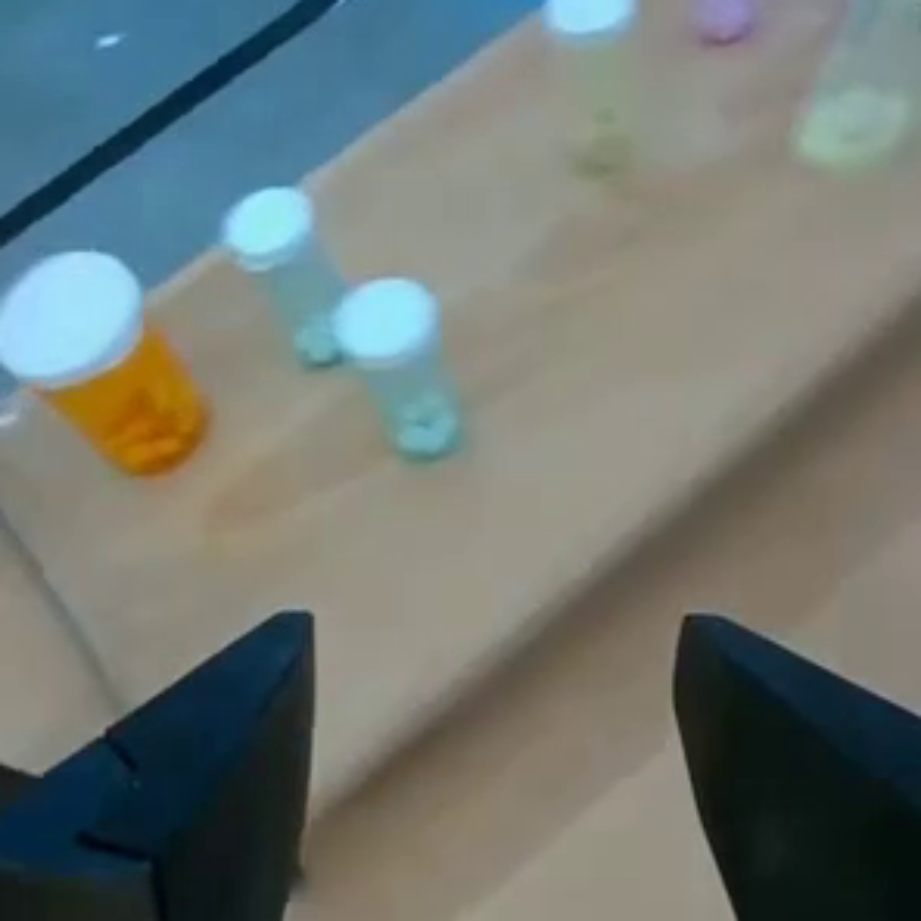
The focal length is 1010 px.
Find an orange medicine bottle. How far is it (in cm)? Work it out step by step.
Pixel: (76, 340)
Edge pixels: (22, 276), (194, 447)
Size in pixels = √((194 - 22)² + (447 - 276)²) = 243 px
Actual size ≈ 7.6 cm
Depth = focal length · actual size / size in pixels = 1010 · 7.6 / 243 = 31.6 cm
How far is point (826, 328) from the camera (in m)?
0.311
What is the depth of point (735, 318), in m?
0.320
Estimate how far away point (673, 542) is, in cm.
33.7
